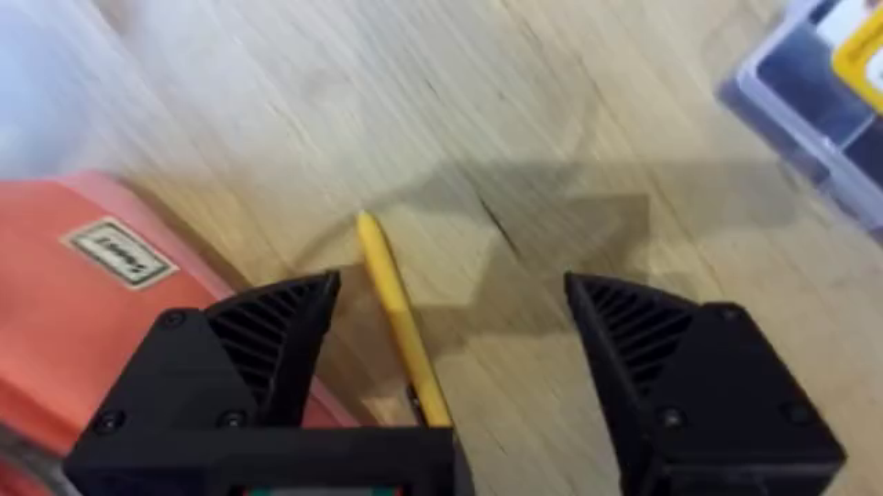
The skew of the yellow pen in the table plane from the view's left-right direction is 70 deg.
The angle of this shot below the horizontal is 82 deg.
